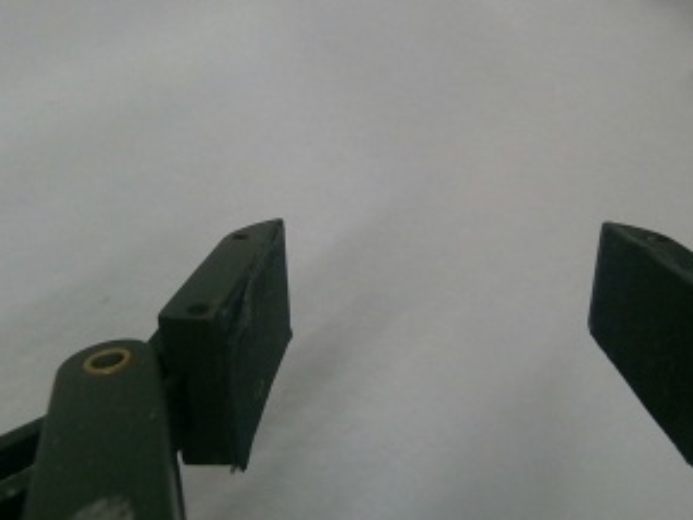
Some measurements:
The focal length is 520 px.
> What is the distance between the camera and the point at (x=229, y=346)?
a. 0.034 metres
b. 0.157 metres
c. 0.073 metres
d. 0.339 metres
c
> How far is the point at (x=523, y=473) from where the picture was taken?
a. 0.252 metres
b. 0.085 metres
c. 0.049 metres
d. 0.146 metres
d
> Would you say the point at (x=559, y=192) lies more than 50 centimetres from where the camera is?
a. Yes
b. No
b
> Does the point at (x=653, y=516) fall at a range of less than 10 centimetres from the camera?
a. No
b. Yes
a
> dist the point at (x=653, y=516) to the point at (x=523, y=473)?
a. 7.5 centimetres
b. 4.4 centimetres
b
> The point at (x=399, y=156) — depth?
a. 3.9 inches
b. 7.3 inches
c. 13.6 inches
b
